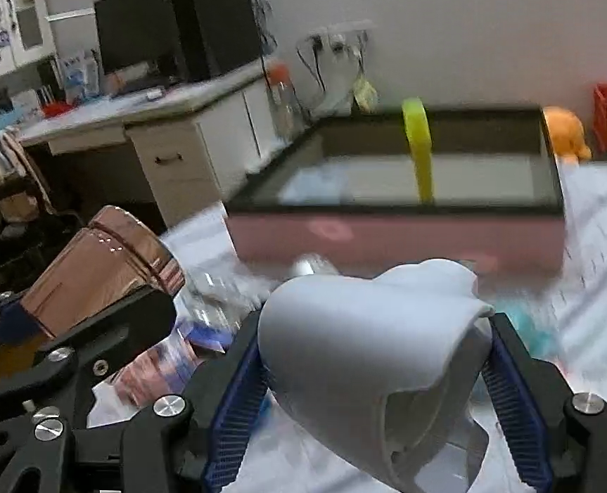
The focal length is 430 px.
The spot at pixel (24, 325) is how far from the camera? 144 mm
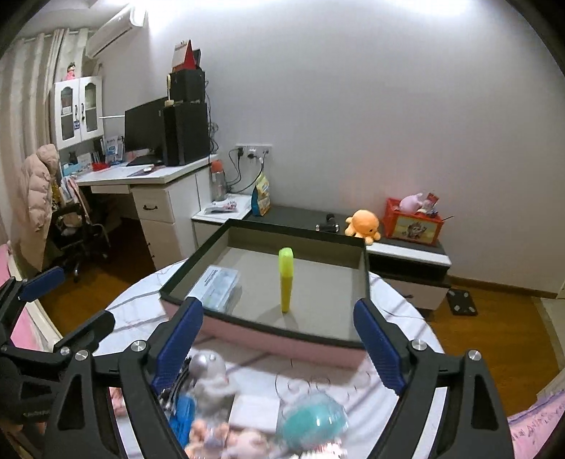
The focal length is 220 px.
The spot at pixel (341, 303) is how far from the camera? 324 mm
